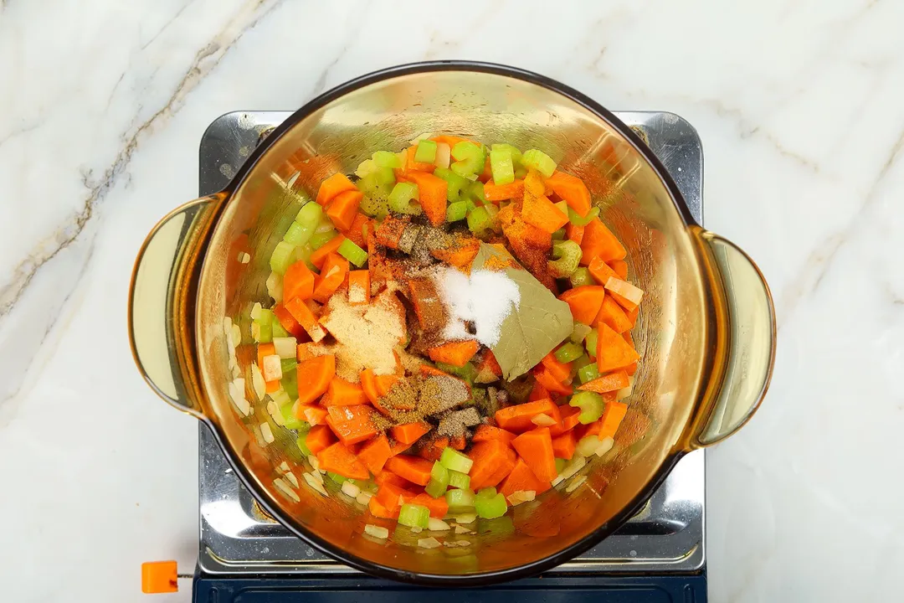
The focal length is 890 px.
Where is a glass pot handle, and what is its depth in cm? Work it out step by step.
Position in the image: (170, 301)
Opposite edges: (161, 397), (179, 207)
Span in the image = √((179 − 161)² + (397 − 207)²) = 191 px
Real span ≈ 9.0 cm
Depth = focal length × real span ÷ span in the image = 890 × 9.0 ÷ 191 = 41.9 cm
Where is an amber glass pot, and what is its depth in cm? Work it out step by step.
Position in the image: (486, 106)
Opposite edges: (134, 274), (771, 342)
Span in the image = √((771 − 134)² + (342 − 274)²) = 641 px
Real span ≈ 31.9 cm
Depth = focal length × real span ÷ span in the image = 890 × 31.9 ÷ 641 = 44.3 cm
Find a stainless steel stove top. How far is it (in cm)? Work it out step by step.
Position in the image: (292, 556)
Opposite edges: (202, 425), (701, 451)
Span in the image = √((701 − 202)² + (451 − 425)²) = 500 px
Real span ≈ 28.6 cm
Depth = focal length × real span ÷ span in the image = 890 × 28.6 ÷ 500 = 50.9 cm
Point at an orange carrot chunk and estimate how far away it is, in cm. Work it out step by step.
Position in the image: (537, 453)
Opposite edges: (527, 432), (551, 480)
Span in the image = √((551 − 527)² + (480 − 432)²) = 54 px
Real span ≈ 2.7 cm
Depth = focal length × real span ÷ span in the image = 890 × 2.7 ÷ 54 = 44.5 cm
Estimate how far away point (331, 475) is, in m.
0.47
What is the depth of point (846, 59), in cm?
58.0
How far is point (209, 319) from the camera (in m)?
0.44
